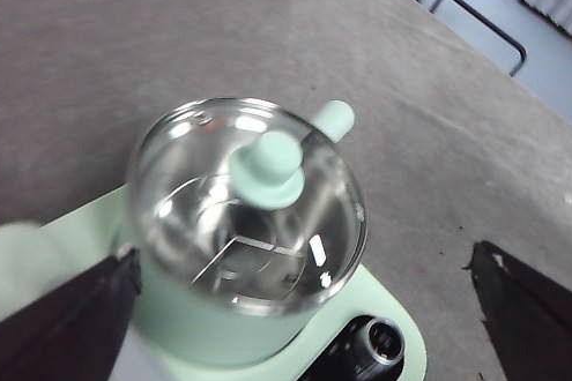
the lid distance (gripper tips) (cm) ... 21.2
